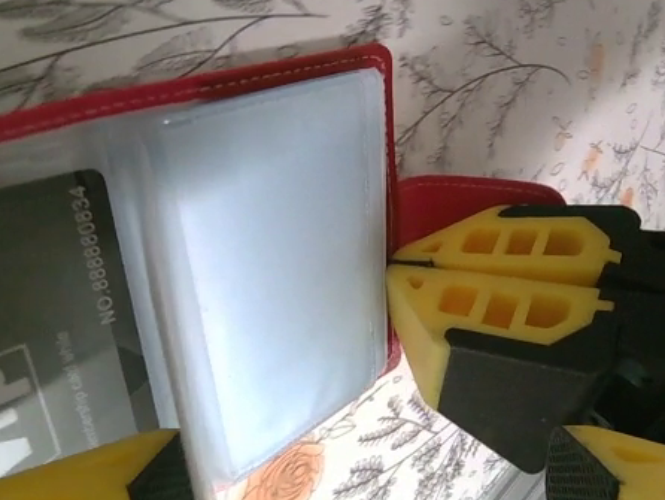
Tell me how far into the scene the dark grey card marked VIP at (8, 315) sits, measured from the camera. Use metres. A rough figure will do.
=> approximately 0.10 metres
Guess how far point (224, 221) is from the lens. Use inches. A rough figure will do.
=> approximately 5 inches
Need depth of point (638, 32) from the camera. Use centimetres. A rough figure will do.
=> approximately 27 centimetres
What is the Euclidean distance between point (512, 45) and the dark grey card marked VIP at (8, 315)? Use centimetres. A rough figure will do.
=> approximately 18 centimetres
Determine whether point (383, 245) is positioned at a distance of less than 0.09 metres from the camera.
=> no
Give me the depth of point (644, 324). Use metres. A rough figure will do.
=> approximately 0.13 metres
